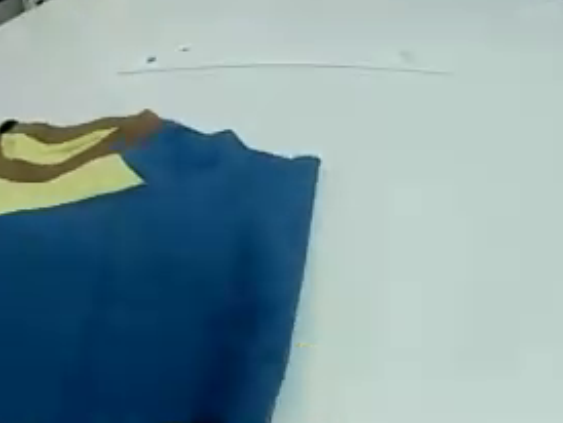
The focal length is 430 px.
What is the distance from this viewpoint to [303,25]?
1.421 feet

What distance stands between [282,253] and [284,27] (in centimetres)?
33.1

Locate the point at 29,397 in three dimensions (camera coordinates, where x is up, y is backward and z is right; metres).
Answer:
(-0.064, -0.121, -0.085)

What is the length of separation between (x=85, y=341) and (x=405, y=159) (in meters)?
0.182

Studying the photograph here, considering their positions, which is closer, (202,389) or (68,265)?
(202,389)

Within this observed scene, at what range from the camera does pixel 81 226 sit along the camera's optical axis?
18.4 cm

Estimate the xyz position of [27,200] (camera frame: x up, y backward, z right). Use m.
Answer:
(0.008, -0.207, -0.137)

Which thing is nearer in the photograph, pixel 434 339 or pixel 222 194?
pixel 434 339

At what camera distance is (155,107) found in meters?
0.291

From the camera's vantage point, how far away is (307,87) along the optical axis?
30.6cm

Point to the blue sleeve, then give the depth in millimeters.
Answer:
[89,278], 160 millimeters

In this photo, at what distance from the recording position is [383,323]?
5.93 inches

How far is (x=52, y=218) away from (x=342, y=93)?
0.676 ft

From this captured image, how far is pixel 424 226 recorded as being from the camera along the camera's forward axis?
189 millimetres

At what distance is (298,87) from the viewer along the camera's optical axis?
1.000ft

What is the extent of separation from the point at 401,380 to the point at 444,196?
0.105 metres

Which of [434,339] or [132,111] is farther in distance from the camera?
[132,111]

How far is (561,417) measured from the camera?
0.377 ft
